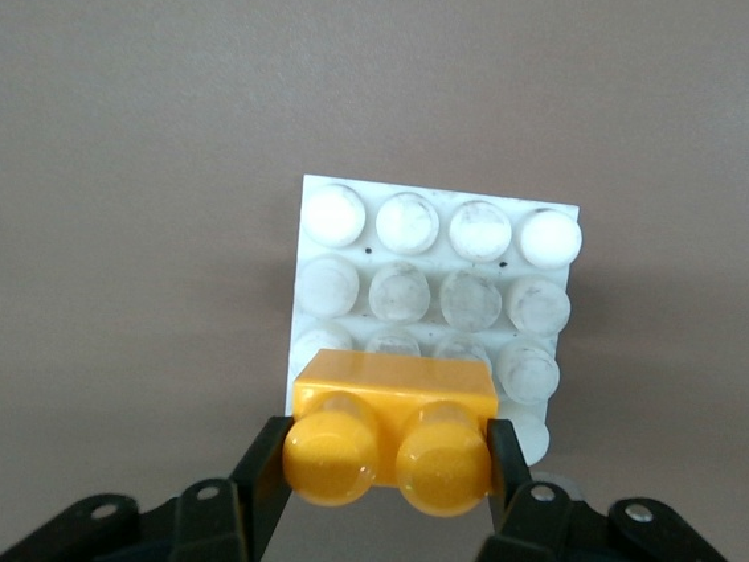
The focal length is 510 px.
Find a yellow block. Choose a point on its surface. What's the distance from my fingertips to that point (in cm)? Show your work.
Where the fingertips would meet: at (390, 444), depth: about 16.4 cm
Yellow block: at (381, 419), depth: about 15.1 cm
Forward = object depth - fingertip depth = 15.1 - 16.4 = -1.3 cm
Right of the fingertips: about -0.2 cm
Down from the fingertips: about -1.2 cm
Distance = sqrt(forward^2 + right^2 + down^2) = sqrt((-1.3)^2 + (-0.2)^2 + (-1.2)^2) = 1.8 cm
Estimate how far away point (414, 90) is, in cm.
23.3
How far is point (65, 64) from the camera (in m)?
0.220
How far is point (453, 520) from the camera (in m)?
0.266
